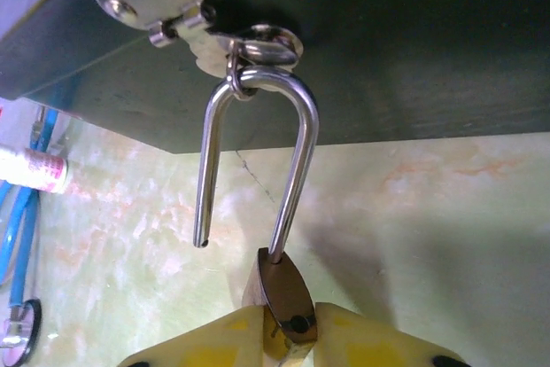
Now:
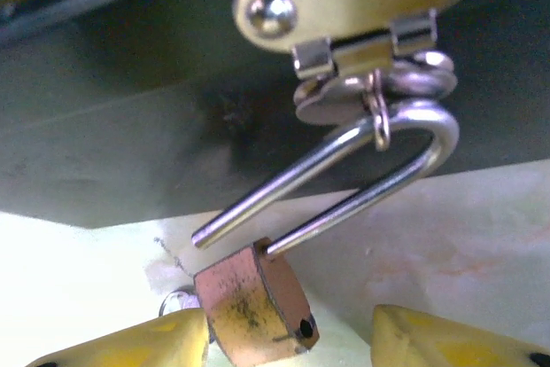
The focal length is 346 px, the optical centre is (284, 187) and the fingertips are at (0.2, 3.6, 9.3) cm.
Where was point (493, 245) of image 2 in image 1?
[520, 145]
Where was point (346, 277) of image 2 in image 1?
[370, 177]
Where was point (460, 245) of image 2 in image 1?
[483, 146]
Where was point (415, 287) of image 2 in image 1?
[431, 186]
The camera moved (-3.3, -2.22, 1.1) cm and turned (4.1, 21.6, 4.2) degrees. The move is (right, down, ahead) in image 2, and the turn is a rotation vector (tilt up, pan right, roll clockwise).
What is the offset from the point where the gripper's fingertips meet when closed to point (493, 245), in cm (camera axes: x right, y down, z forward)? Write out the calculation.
Match in image 1: (520, 145)
Lens distortion: small
Corrected for the turn = (520, 145) rotated by (-4.1, -21.6, -4.2) degrees = (359, 165)
Parallax in x = 359 − 493 = -134 px
Pixels from centre = 359 − 284 = 75 px
Depth = (focal length × move right − pixels from centre × move ahead) / parallax = (346 × (-3.3) − 75 × 1.1) / (-134) = (-1141.8 − 82.5) / (-134) = -1224.3 / (-134) = 9.1 cm
Right of the camera = (x − centre x) × depth / focal length = (493 − 284) × 9.1 / 346 = 5.5 cm
Down from the camera = (y − centre y) × depth / focal length = (245 − 187) × 9.1 / 346 = 1.5 cm
Offset = (right, down, depth) − fingertips = (5.5, 1.5, 9.1) − (0.2, 3.6, 9.3) = (5.3, -2.1, -0.2) cm
Between the fingers? no
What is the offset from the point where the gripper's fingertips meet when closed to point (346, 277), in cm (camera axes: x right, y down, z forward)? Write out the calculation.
Match in image 1: (370, 177)
Lens distortion: small
Corrected for the turn = (370, 177) rotated by (-4.1, -21.6, -4.2) degrees = (238, 201)
Parallax in x = 238 − 346 = -108 px
Pixels from centre = 238 − 284 = -46 px
Depth = (focal length × move right − pixels from centre × move ahead) / parallax = (346 × (-3.3) − (-46) × 1.1) / (-108) = (-1141.8 − (-50.6)) / (-108) = -1091.2 / (-108) = 10.1 cm
Right of the camera = (x − centre x) × depth / focal length = (346 − 284) × 10.1 / 346 = 1.8 cm
Down from the camera = (y − centre y) × depth / focal length = (277 − 187) × 10.1 / 346 = 2.6 cm
Offset = (right, down, depth) − fingertips = (1.8, 2.6, 10.1) − (0.2, 3.6, 9.3) = (1.6, -1.0, 0.8) cm
Between the fingers? maybe
